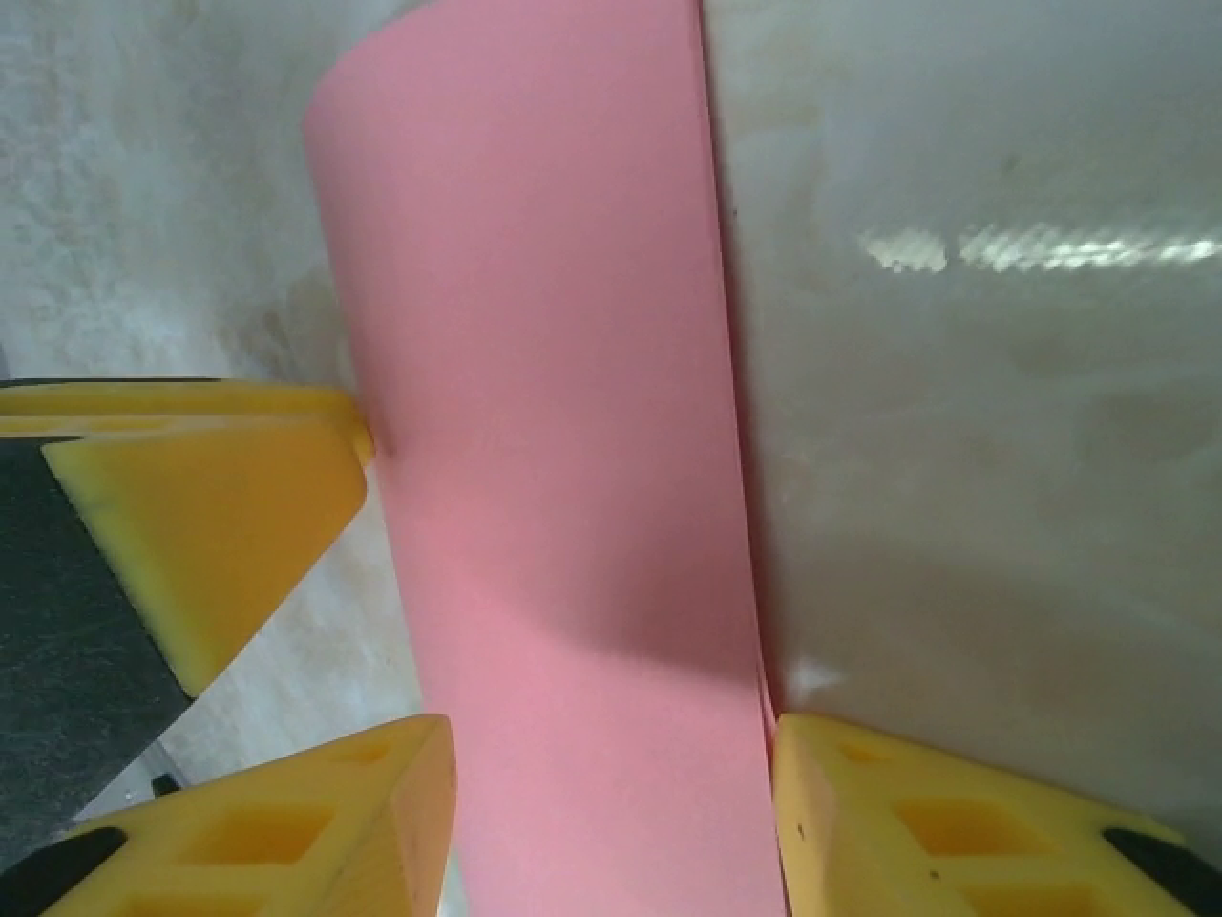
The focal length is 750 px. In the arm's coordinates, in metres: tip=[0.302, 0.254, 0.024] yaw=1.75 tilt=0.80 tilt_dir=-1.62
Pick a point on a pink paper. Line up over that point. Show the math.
Pink paper: pixel (510, 161)
Spot straight below the gripper: (691, 701)
Offset right in the image ≈ -0.031 m
Offset up in the image ≈ 0.072 m
Image right, in the arm's axes = (cos(yaw), sin(yaw)) = (cos(1.75), sin(1.75)) = (-0.178, 0.984)
Image up, in the arm's axes = (-sin(yaw), cos(yaw)) = (-0.984, -0.178)
Move = offset right × image right + offset up × image up = -0.031 × (-0.178, 0.984) + 0.072 × (-0.984, -0.178) = (-0.065, -0.043) m
Goal = tip + move = (0.302, 0.254) + (-0.065, -0.043) = (0.237, 0.211) m
Distance to move = √((-0.065)² + (-0.043)²) = 0.078 m
Lined up before moving (within 0.02 m)? 0.078 ≥ 0.02, so no
